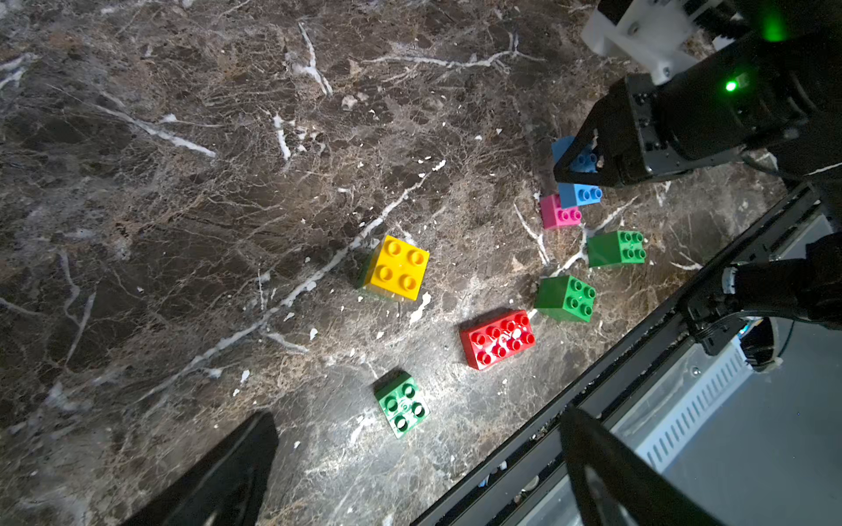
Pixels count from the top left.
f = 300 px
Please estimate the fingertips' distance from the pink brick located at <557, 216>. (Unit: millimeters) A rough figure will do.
approximately 272 mm
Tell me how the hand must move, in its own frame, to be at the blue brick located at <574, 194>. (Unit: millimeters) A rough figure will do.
right 153 mm, up 10 mm, forward 211 mm
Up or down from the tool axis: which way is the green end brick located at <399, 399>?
down
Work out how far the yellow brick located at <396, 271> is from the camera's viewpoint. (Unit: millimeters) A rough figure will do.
approximately 185 mm
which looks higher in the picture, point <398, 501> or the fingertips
the fingertips
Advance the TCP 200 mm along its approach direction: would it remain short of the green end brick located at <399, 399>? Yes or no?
no
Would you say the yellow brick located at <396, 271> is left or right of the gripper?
left
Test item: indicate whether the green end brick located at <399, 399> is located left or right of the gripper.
left
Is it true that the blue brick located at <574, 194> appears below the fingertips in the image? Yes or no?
no
